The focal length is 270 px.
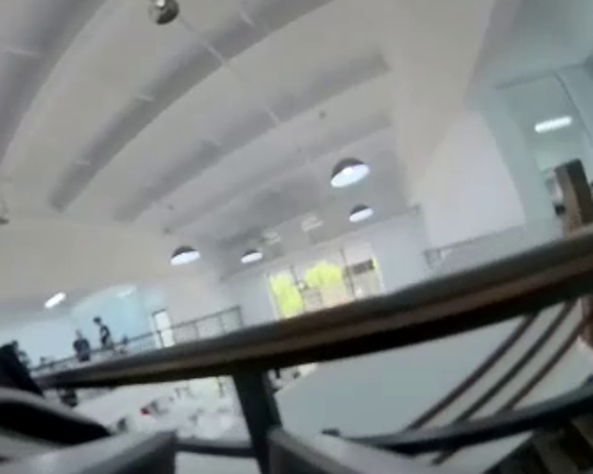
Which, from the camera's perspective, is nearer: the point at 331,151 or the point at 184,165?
the point at 184,165

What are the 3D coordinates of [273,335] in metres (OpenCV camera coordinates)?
(-0.030, 0.146, 0.384)

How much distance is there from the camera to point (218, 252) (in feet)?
23.508

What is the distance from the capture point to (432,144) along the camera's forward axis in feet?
13.606

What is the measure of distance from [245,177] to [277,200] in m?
1.263

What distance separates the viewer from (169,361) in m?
0.431

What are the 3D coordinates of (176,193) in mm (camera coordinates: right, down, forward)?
(-2354, -962, 5110)

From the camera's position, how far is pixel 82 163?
11.017 feet

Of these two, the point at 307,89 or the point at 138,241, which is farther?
the point at 138,241

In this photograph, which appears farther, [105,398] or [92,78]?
[105,398]

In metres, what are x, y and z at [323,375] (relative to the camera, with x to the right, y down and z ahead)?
(0.247, 1.039, 1.906)

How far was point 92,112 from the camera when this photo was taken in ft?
8.954

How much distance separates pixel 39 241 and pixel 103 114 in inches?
97.65

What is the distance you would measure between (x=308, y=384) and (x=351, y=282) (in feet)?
16.236

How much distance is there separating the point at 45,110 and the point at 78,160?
1.445 metres

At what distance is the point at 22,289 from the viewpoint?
8.894ft

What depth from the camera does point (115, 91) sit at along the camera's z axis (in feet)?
8.809

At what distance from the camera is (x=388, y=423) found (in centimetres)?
170.1

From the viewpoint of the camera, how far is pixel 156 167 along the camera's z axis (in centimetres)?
438.2

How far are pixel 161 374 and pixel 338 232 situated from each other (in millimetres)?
6852

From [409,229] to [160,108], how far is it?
19.474 feet

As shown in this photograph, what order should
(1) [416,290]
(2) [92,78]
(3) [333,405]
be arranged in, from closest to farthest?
(1) [416,290], (3) [333,405], (2) [92,78]

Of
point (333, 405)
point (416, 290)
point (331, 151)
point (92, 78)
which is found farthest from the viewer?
point (331, 151)
